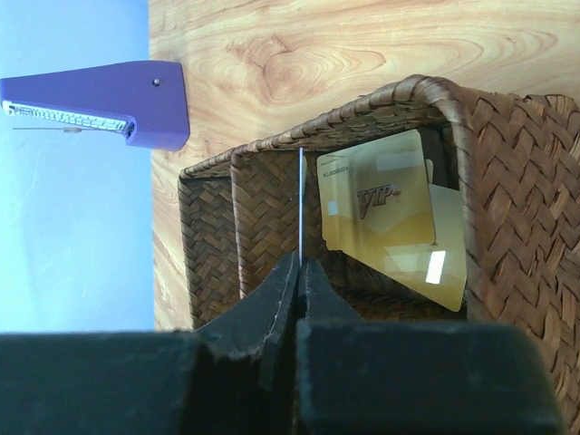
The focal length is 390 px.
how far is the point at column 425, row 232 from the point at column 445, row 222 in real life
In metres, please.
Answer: They're about 0.013 m apart.
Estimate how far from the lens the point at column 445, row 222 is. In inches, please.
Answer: Somewhere near 6.7 in.
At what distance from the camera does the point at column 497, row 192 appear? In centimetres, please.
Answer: Estimated at 10.6 cm.
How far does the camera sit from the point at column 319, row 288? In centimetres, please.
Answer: Close to 10.6 cm.
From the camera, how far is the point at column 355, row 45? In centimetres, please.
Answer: The depth is 24.2 cm.
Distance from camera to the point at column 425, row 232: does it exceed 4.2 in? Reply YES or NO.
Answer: YES
